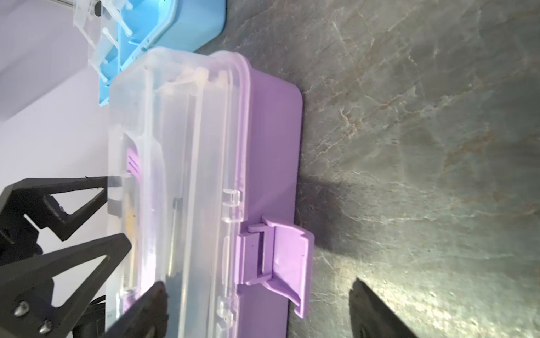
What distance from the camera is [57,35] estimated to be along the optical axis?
625 millimetres

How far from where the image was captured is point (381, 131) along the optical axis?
0.17 m

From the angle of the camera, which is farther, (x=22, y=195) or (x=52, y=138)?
(x=52, y=138)

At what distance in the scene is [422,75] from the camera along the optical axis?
0.487 ft

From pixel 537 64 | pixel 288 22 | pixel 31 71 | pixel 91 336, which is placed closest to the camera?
pixel 537 64

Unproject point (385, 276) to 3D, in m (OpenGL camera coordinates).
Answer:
(0.077, -0.067, -0.167)

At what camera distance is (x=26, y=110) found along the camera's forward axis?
0.59 m

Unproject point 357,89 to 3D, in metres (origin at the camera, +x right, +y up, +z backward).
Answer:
(0.063, 0.054, -0.177)

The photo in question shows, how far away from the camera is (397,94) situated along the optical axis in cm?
15.8

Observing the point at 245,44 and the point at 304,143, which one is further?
the point at 245,44

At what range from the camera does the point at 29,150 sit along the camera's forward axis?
60.2cm

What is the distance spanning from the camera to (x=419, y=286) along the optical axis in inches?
6.03

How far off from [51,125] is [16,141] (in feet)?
0.28

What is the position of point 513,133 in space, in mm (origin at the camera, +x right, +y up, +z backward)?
(118, 16, -123)

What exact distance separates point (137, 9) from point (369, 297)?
0.54 m

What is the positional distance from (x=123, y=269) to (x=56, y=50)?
76.6cm

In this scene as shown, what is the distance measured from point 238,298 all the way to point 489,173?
0.16 m

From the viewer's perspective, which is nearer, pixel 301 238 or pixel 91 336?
pixel 301 238

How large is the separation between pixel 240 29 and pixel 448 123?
0.23m

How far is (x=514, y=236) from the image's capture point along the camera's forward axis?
12.4 centimetres

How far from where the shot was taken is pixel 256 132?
0.17 m

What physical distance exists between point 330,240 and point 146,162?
0.15 m

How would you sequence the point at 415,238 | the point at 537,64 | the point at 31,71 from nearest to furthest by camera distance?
1. the point at 537,64
2. the point at 415,238
3. the point at 31,71
